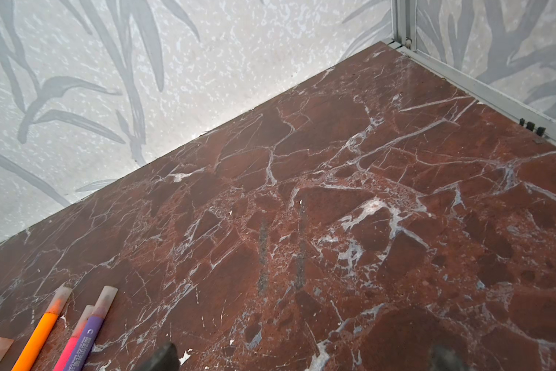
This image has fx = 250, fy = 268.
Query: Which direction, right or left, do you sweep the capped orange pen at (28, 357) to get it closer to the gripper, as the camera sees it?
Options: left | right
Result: right
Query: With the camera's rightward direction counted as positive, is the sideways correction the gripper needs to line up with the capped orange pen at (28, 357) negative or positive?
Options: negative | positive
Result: negative
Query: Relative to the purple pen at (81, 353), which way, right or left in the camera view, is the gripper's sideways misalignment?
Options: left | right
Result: right
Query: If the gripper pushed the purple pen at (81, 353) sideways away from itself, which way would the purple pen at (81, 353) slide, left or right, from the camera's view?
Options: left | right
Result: left
